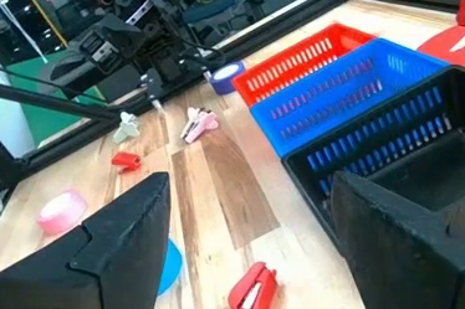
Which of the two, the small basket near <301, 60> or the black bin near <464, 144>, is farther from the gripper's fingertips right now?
The small basket
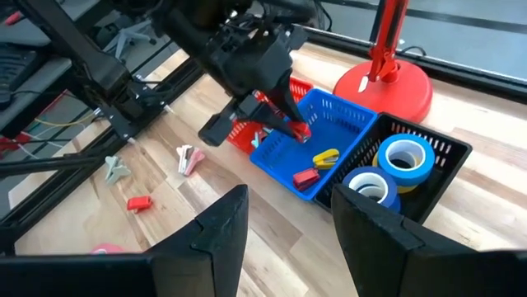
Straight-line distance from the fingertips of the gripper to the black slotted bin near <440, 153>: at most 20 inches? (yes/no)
Yes
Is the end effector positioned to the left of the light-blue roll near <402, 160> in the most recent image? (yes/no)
Yes
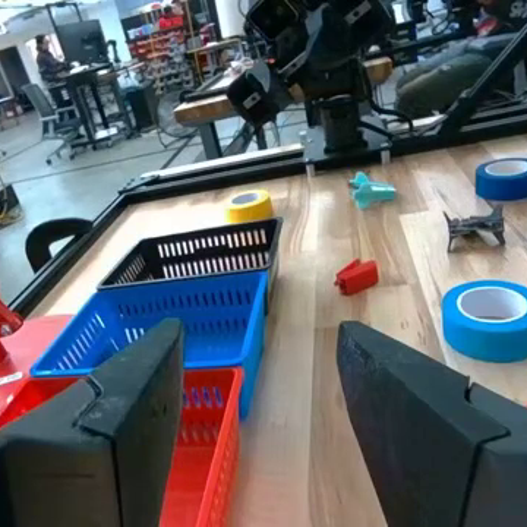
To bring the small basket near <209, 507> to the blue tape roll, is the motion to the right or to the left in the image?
Right
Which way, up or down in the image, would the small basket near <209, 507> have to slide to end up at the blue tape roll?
Up
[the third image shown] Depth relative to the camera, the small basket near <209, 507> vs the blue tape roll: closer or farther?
Closer
